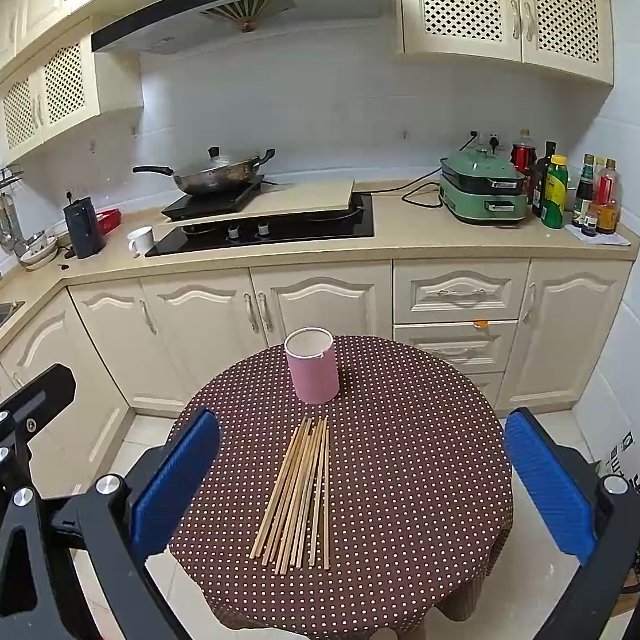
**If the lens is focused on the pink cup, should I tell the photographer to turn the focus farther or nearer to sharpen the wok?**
farther

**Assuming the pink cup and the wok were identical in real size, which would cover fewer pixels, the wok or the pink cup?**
the wok

